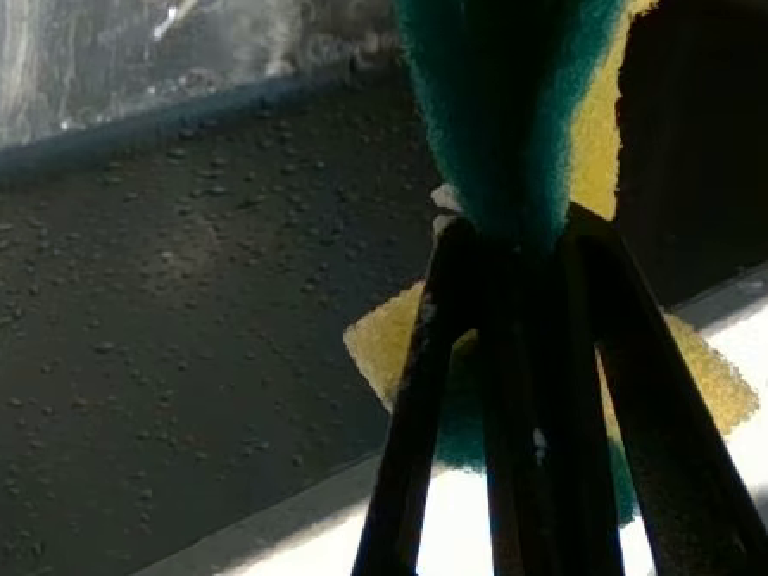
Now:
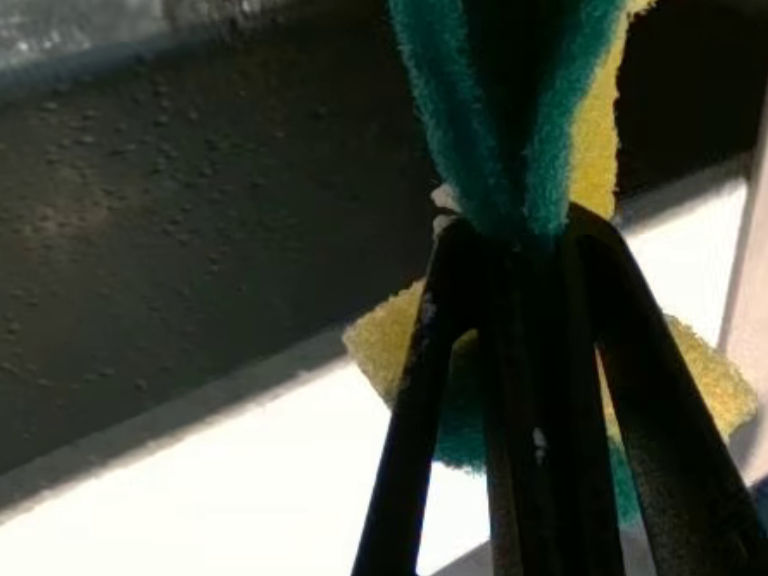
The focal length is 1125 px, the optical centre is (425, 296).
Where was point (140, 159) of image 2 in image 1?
[272, 211]
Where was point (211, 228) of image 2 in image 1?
[349, 288]
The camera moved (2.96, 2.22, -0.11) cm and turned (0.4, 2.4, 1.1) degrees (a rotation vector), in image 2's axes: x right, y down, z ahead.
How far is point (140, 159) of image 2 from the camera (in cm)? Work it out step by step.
In image 1: (272, 211)
Lens distortion: small
With the camera's turn undone = (272, 211) rotated by (-0.4, -2.4, -1.1) degrees = (222, 222)
Shift in x = 222 - 140 = 82 px
Pixels from centre = 222 - 425 = -203 px
Depth = (focal length * move right - pixels from centre * move ahead) / shift = (1125 * 2.96 - (-203) * (-0.11)) / 82 = (3330 - 22.33) / 82 = 3307.67 / 82 = 40.3 cm
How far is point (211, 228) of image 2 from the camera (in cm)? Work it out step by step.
In image 1: (349, 288)
Lens distortion: small
With the camera's turn undone = (349, 288) rotated by (-0.4, -2.4, -1.1) degrees = (301, 298)
Shift in x = 301 - 211 = 90 px
Pixels from centre = 301 - 425 = -124 px
Depth = (focal length * move right - pixels from centre * move ahead) / shift = (1125 * 2.96 - (-124) * (-0.11)) / 90 = (3330 - 13.64) / 90 = 3316.36 / 90 = 36.8 cm
